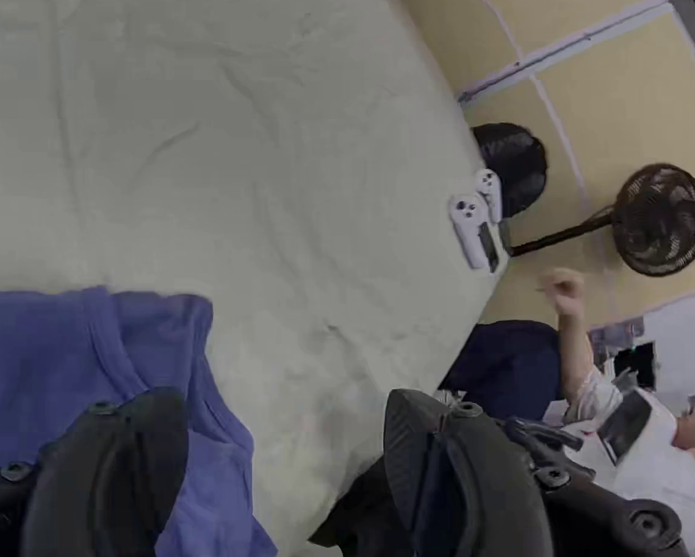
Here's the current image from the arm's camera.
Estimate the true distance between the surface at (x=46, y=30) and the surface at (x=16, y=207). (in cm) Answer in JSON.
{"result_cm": 13.8}
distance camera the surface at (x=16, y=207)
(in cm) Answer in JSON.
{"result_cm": 12.4}
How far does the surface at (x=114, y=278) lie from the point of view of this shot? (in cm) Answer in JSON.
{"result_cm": 16.7}
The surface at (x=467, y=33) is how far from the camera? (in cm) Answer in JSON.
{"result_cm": 103.1}
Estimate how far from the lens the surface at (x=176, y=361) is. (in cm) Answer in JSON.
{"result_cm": 16.4}
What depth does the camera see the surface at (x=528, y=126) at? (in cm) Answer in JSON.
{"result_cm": 105.5}
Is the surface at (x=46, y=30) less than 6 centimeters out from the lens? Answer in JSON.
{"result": false}
